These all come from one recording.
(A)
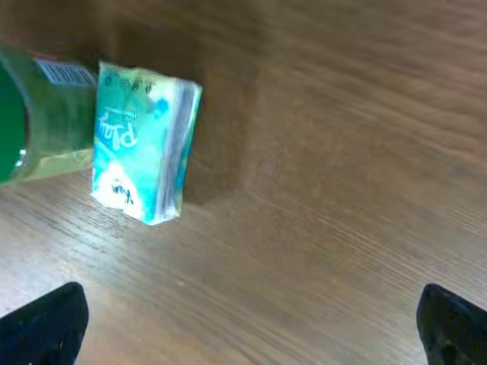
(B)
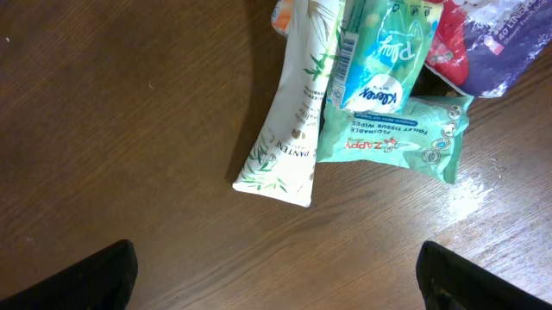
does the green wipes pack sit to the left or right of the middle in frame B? right
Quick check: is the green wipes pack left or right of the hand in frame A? left
